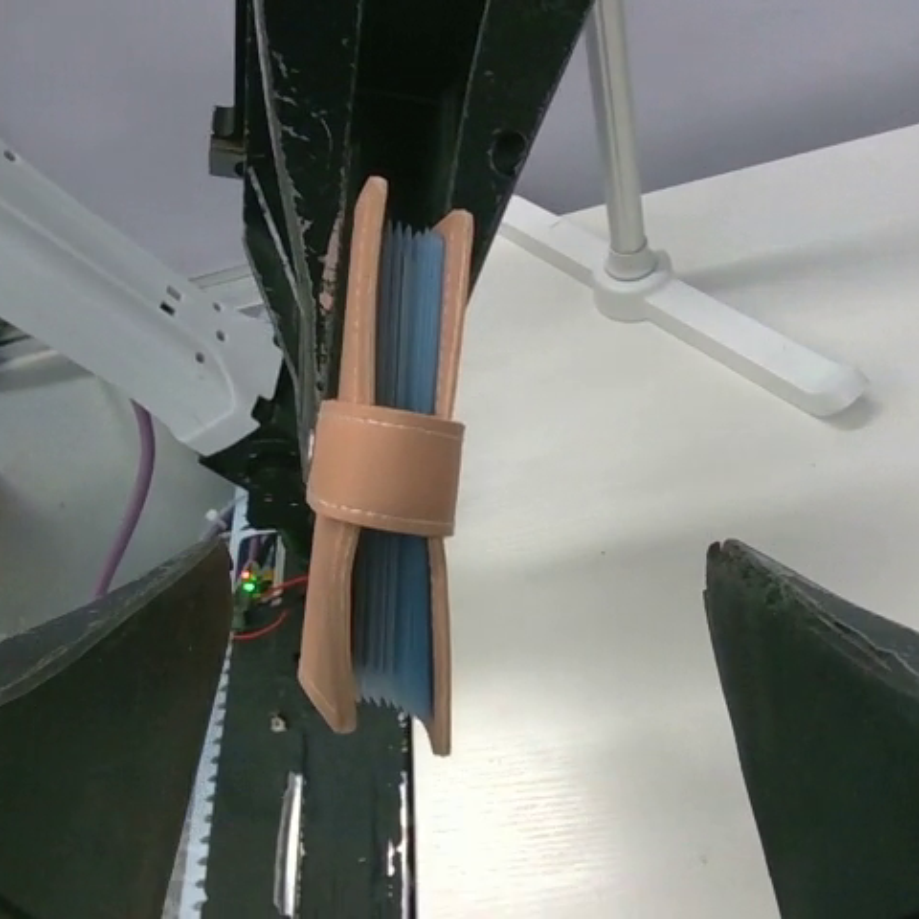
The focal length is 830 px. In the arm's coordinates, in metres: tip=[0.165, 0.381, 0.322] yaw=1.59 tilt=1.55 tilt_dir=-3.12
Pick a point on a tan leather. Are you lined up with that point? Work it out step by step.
Tan leather: pixel (385, 464)
Spot straight below the gripper: (630, 889)
Gap right in the image: about -0.011 m
Gap up in the image: about 0.010 m
Image right, in the arm's axes = (cos(yaw), sin(yaw)) = (cos(1.59), sin(1.59)) = (-0.019, 1.000)
Image up, in the arm's axes = (-sin(yaw), cos(yaw)) = (-1.000, -0.019)
Move = gap right * image right + gap up * image up = -0.011 * (-0.019, 1.000) + 0.010 * (-1.000, -0.019) = (-0.010, -0.011) m
New position = tip + move = (0.165, 0.381) + (-0.010, -0.011) = (0.155, 0.370) m
Distance to move = sqrt((-0.010)^2 + (-0.011)^2) = 0.015 m
Lined up (within 0.02 m)? 0.015 < 0.02, so yes
